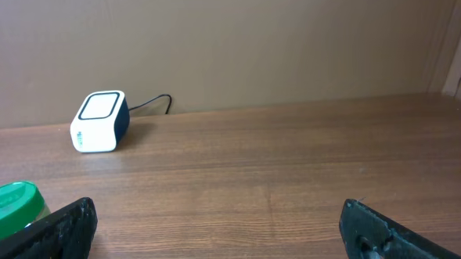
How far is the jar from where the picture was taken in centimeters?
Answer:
25.0 cm
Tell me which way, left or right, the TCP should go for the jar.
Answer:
left
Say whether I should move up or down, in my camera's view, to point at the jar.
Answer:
down
